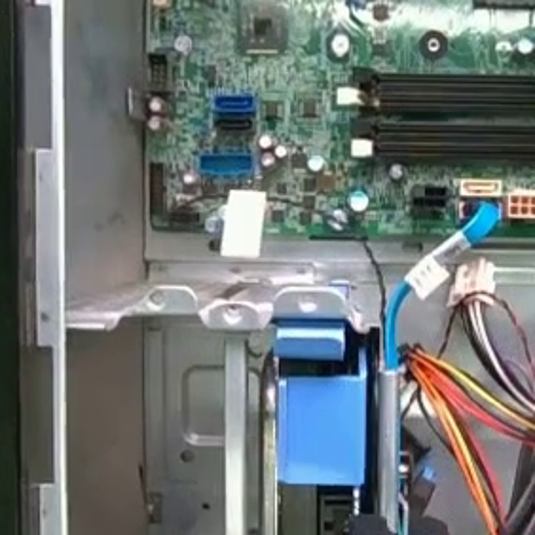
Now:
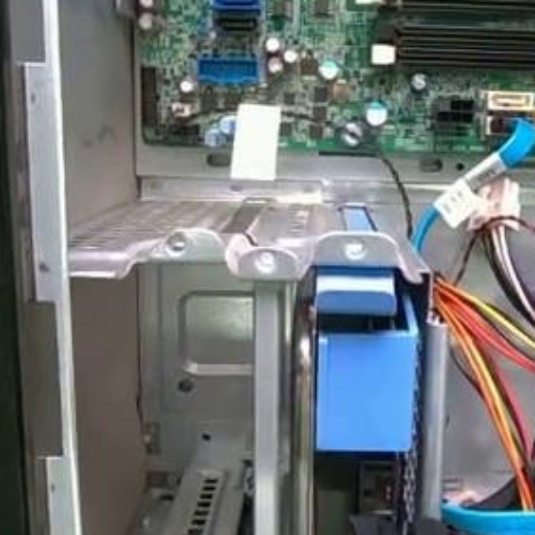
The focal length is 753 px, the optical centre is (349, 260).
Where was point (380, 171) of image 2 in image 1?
[361, 252]
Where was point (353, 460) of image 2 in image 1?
[314, 494]
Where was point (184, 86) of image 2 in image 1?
[187, 179]
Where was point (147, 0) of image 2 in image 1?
[156, 105]
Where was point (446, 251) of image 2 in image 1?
[428, 326]
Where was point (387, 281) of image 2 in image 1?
[338, 331]
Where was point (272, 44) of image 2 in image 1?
[265, 141]
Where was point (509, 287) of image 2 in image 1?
[485, 357]
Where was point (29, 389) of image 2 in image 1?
[27, 422]
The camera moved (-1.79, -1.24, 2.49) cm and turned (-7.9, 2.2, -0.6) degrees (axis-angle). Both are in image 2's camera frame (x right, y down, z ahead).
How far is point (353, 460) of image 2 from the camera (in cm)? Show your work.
In image 1: (314, 494)
Lens distortion: small
With the camera's turn undone = (314, 494) rotated by (7.9, -2.2, 0.6) degrees = (285, 384)
Parallax in y = 384 - 460 = -76 px
Pixels from centre = 384 - 260 = 124 px
Depth = (focal length * move down - pixels from centre * move ahead) / parallax = (753 * (-1.24) - 124 * 2.49) / (-76) = (-933.72 - 308.76) / (-76) = -1242.48 / (-76) = 16.3 cm
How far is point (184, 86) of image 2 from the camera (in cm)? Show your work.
In image 1: (187, 179)
Lens distortion: small
With the camera's turn undone = (187, 179) rotated by (7.9, -2.2, 0.6) degrees = (153, 69)
Parallax in x = 153 - 184 = -31 px
Pixels from centre = 153 - 349 = -196 px
Depth = (focal length * move right - pixels from centre * move ahead) / parallax = (753 * (-1.79) - (-196) * 2.49) / (-31) = (-1347.87 - (-488.04)) / (-31) = -859.83 / (-31) = 27.7 cm
